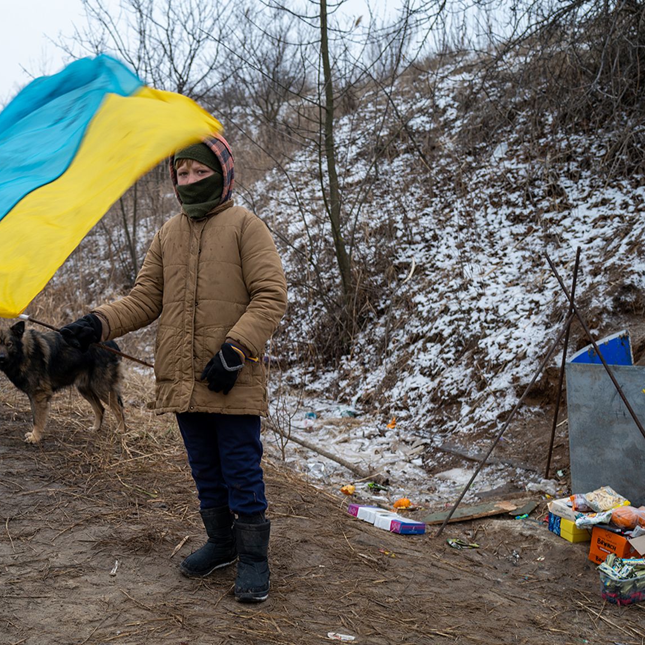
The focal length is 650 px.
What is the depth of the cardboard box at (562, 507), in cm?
433.6
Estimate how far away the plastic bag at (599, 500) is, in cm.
430.1
